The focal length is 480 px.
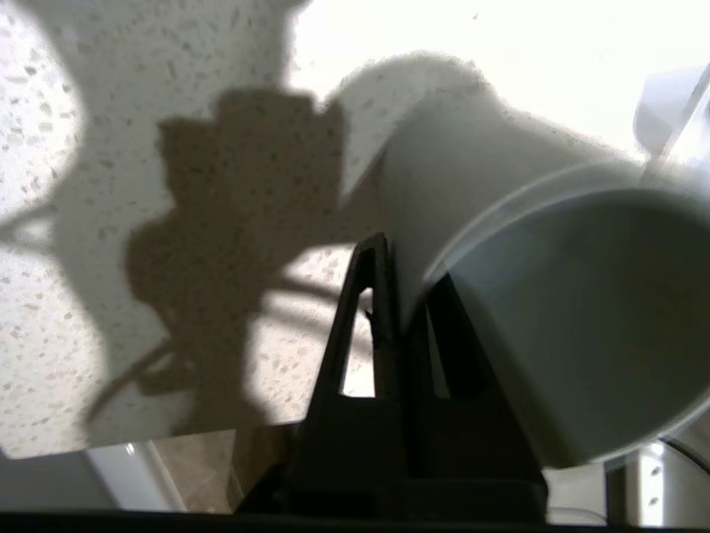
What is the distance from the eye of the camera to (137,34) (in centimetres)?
16.3

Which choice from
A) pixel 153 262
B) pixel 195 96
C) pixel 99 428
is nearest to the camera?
pixel 195 96

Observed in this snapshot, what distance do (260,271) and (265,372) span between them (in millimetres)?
60

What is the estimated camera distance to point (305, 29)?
0.168 metres

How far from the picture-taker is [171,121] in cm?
17.8

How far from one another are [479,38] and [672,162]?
97 mm

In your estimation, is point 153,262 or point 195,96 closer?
point 195,96

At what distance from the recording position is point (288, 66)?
17.3 cm

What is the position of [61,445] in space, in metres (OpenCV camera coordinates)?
(-0.159, 0.097, 0.258)

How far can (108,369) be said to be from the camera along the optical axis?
0.769ft

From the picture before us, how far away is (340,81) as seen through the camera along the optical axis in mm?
177

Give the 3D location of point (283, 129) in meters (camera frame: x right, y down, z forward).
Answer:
(-0.027, -0.052, 0.184)

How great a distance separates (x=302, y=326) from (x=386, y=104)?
0.108 meters

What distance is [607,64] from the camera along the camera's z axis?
0.598 feet

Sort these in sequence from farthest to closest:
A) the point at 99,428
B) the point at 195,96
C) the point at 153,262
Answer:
the point at 99,428 > the point at 153,262 > the point at 195,96

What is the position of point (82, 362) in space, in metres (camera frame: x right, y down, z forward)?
(-0.131, 0.046, 0.230)

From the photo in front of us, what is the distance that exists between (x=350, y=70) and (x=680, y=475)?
0.376m

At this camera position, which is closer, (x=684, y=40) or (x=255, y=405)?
(x=684, y=40)

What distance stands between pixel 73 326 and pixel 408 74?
18.3 cm

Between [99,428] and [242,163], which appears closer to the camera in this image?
[242,163]

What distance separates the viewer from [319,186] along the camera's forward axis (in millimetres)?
197

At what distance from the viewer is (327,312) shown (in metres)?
0.228

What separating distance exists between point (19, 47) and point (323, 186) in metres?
0.113
